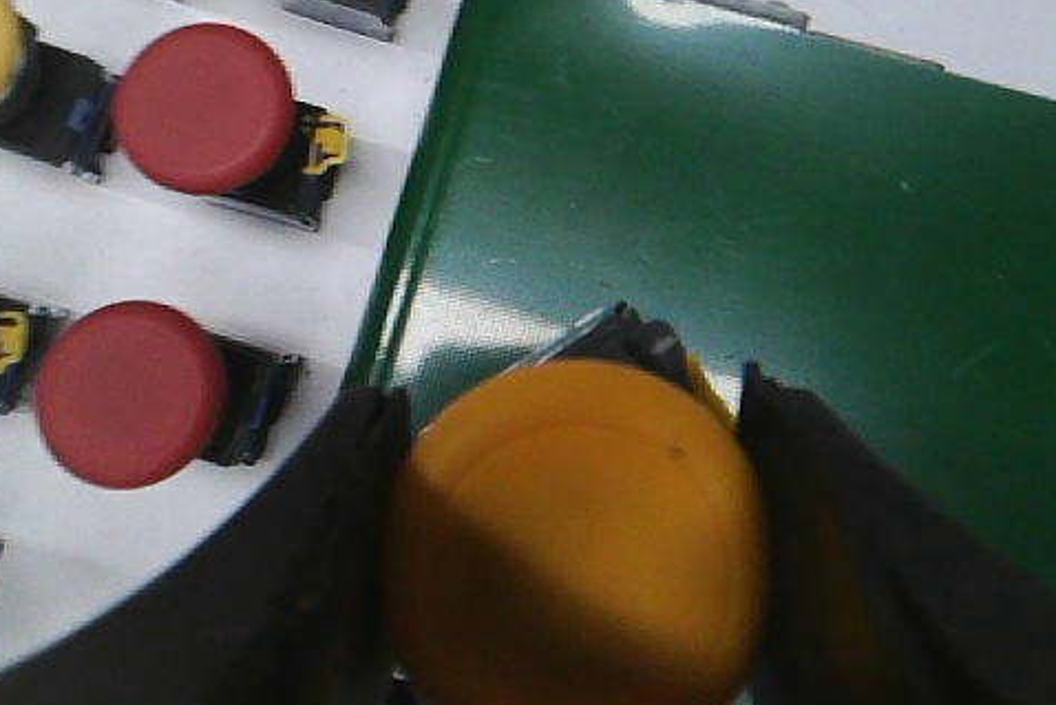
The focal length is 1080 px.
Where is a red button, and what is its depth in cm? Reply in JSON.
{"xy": [133, 383], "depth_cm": 22.4}
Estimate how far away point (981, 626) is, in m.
0.073
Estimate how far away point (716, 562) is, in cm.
10.3
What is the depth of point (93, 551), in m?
0.290
